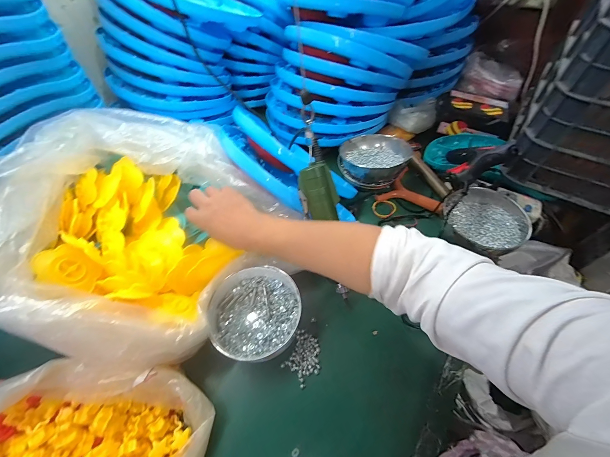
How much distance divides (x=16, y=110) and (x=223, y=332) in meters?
0.561

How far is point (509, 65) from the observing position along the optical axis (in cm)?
72.6

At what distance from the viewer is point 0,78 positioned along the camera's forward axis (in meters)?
0.451

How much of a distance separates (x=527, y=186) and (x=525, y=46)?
1.321 ft

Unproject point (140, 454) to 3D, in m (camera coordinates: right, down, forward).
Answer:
(-0.204, 0.282, 0.333)

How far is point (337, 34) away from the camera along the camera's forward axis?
1.812 feet

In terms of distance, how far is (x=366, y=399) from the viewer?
0.381 m

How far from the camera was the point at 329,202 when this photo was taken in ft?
1.305

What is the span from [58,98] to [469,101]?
35.33 inches

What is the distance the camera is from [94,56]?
665mm

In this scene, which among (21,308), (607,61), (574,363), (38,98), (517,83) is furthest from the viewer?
(517,83)

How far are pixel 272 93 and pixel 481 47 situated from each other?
0.620 meters

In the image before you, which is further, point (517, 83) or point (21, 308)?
point (517, 83)

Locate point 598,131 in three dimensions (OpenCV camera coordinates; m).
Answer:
(0.462, -0.152, 0.419)

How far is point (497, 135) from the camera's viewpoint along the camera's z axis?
627mm

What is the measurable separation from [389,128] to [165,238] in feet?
1.883

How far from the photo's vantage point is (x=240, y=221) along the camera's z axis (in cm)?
36.3

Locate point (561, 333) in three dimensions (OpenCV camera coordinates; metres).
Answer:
(0.166, 0.068, 0.173)

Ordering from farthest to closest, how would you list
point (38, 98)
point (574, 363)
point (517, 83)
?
point (517, 83)
point (38, 98)
point (574, 363)

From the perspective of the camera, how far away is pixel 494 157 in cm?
51.3

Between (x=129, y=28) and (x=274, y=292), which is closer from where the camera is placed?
(x=274, y=292)

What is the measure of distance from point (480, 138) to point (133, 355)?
0.796 metres
